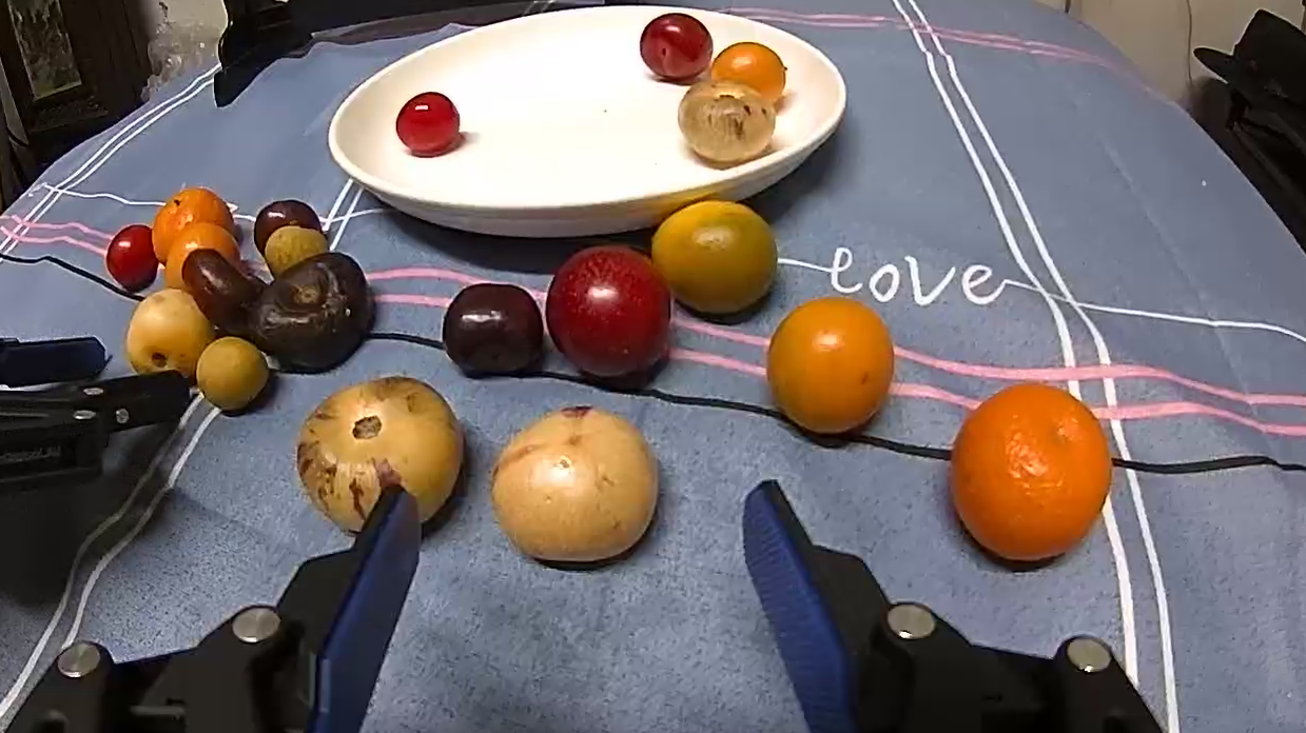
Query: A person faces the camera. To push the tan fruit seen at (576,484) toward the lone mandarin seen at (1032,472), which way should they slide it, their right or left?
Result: left
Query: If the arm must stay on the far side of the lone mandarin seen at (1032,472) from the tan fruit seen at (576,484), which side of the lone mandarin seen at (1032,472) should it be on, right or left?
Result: right
